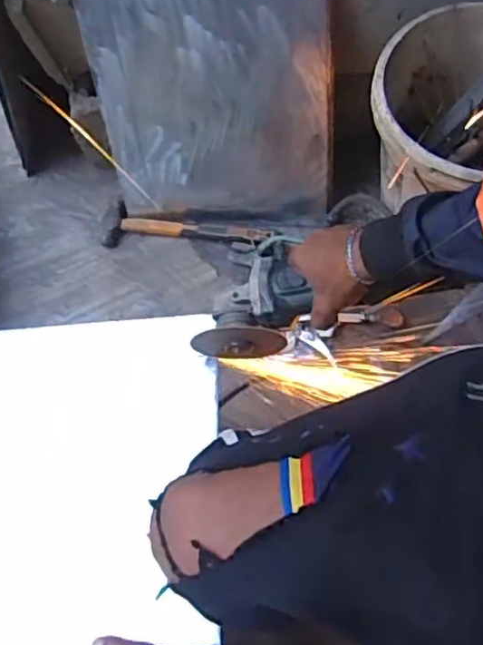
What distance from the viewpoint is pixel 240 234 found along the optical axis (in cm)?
108.5

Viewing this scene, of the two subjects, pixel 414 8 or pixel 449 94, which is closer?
pixel 414 8

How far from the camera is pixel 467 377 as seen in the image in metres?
0.471

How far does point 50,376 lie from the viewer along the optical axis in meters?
0.755

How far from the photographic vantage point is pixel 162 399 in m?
0.746

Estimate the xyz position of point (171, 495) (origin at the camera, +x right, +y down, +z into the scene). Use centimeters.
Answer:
(-4.9, 12.2, 50.0)

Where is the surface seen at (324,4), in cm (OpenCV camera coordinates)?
(11.4, -43.4, 80.1)

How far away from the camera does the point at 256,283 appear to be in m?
0.658

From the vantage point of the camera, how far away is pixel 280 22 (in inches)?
32.68

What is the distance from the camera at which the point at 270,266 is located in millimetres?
660

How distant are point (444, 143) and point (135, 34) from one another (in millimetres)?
469

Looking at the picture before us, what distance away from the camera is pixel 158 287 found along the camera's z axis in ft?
3.607

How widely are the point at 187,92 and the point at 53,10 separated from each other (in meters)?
0.219

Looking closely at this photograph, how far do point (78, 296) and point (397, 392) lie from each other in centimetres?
73.5

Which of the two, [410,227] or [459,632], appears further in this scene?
[410,227]

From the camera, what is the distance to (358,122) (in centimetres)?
108.1

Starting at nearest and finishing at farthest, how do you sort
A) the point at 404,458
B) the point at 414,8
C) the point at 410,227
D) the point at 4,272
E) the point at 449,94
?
1. the point at 404,458
2. the point at 410,227
3. the point at 414,8
4. the point at 449,94
5. the point at 4,272

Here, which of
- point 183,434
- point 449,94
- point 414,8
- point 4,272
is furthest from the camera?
point 4,272

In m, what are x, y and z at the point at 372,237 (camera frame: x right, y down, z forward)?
(0.122, -0.081, 0.570)

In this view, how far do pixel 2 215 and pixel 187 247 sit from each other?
1.170 feet

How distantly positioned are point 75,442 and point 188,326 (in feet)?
0.572

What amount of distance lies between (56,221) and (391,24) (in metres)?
0.682

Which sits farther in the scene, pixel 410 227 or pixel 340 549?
pixel 410 227
